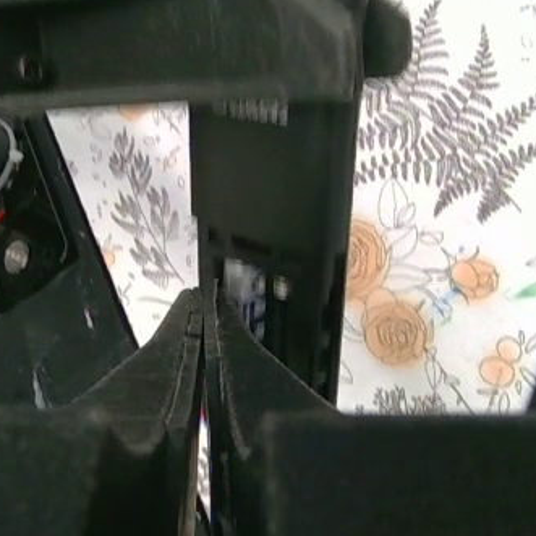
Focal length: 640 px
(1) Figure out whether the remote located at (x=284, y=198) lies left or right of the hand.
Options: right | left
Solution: right
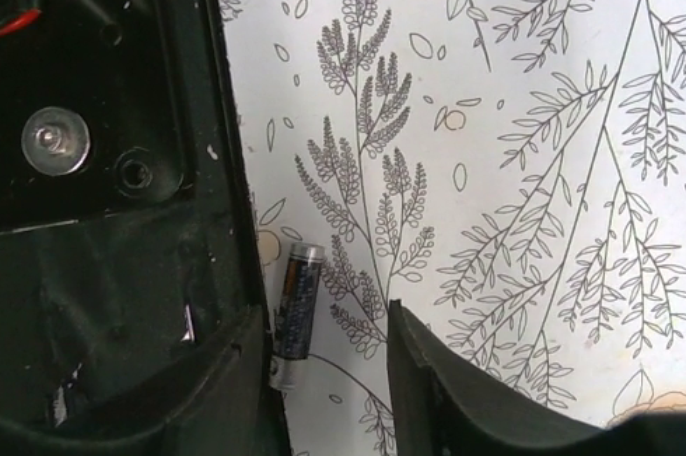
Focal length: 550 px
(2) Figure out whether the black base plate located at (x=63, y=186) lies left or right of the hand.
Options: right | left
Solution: left
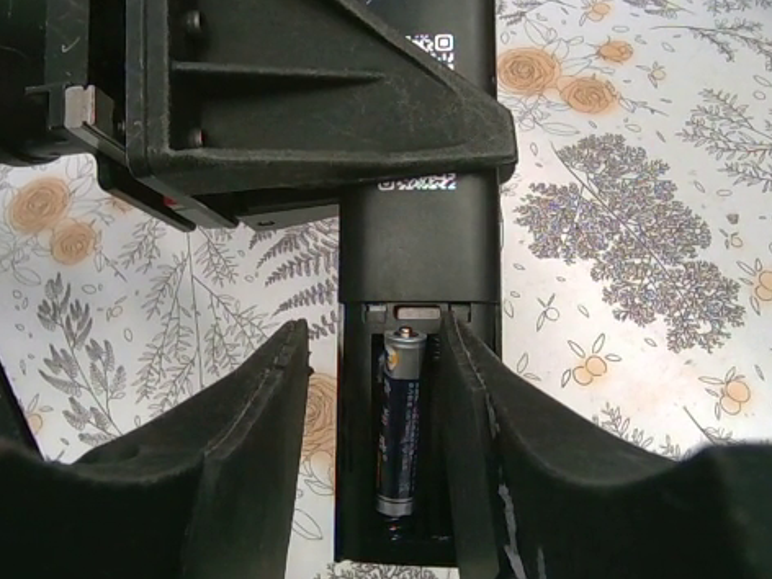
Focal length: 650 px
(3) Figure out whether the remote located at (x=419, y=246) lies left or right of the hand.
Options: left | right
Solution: right
